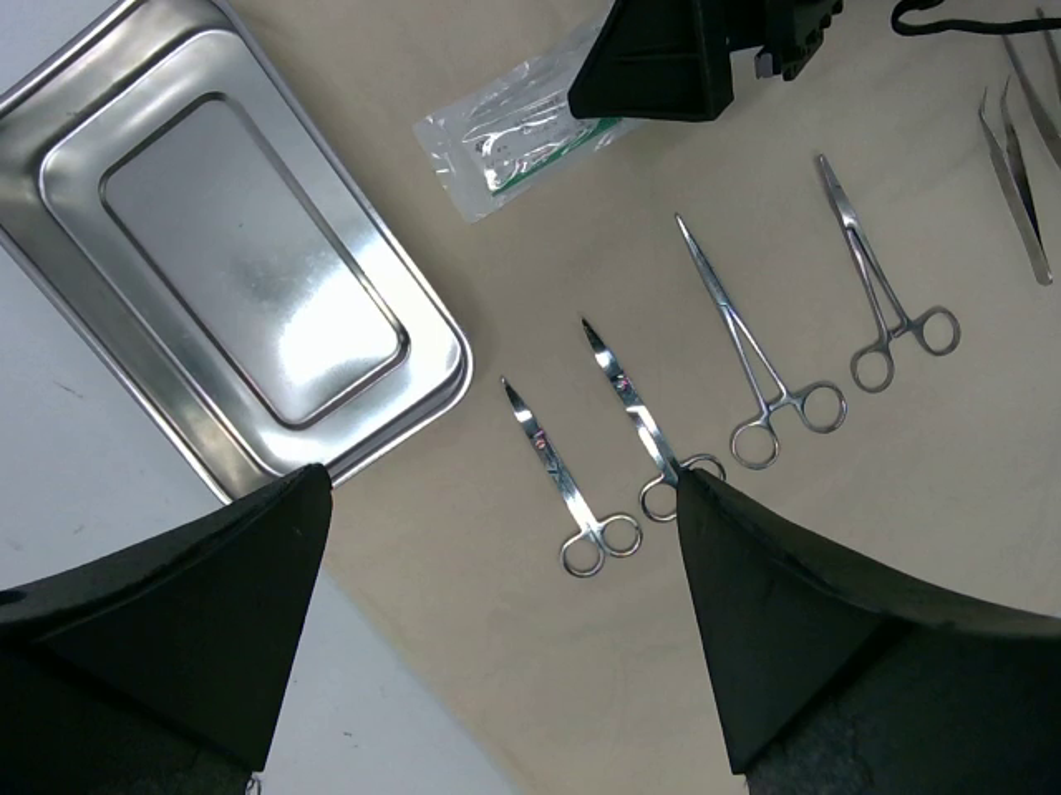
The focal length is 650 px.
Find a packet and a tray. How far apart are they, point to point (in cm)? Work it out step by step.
Packet: pixel (506, 141), depth ≈ 34.4 cm
Tray: pixel (249, 265), depth ≈ 35.1 cm
Gap in the image plane ≈ 15.3 cm
Depth gap = 35.1 - 34.4 = 0.7 cm
Distance = √(gap in the image plane² + depth gap²) = √(15.3² + 0.7²) = 15.3 cm
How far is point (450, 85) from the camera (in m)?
0.337
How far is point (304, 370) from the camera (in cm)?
36.8
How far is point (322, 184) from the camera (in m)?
0.341
